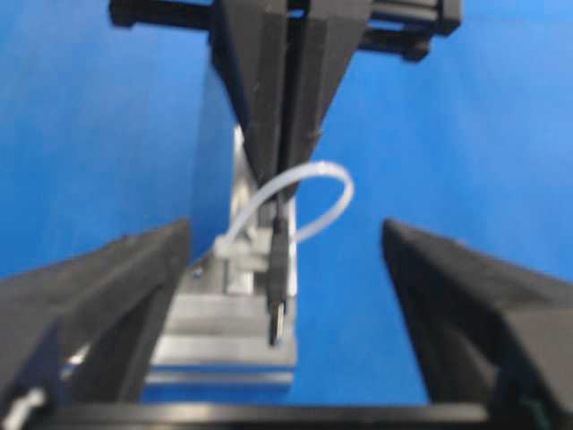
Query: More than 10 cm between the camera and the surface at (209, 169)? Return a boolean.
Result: true
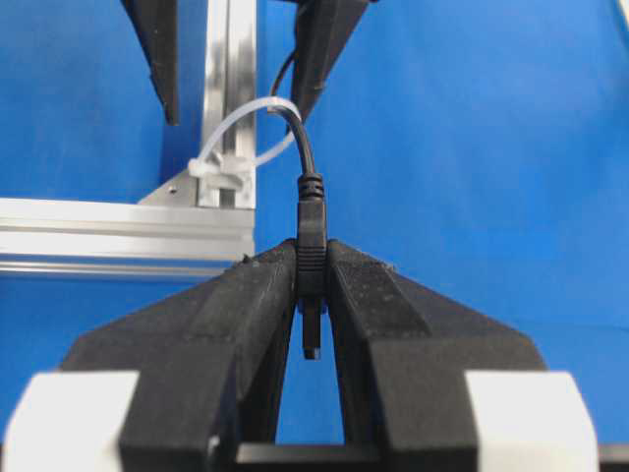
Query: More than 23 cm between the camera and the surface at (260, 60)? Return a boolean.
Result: true
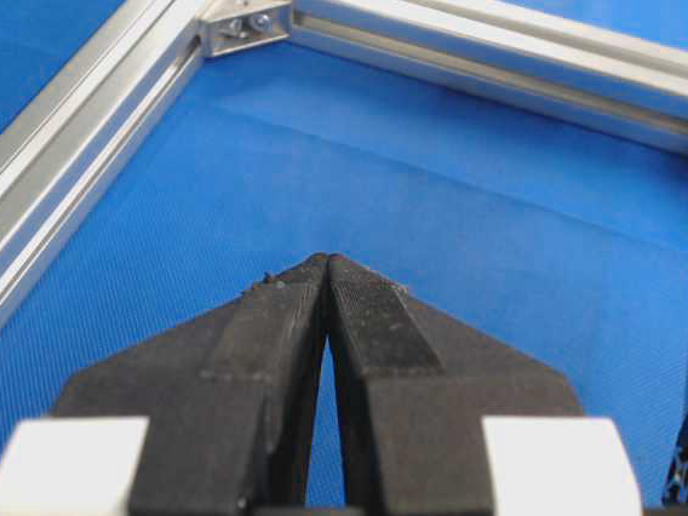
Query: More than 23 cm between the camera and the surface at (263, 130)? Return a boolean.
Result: true
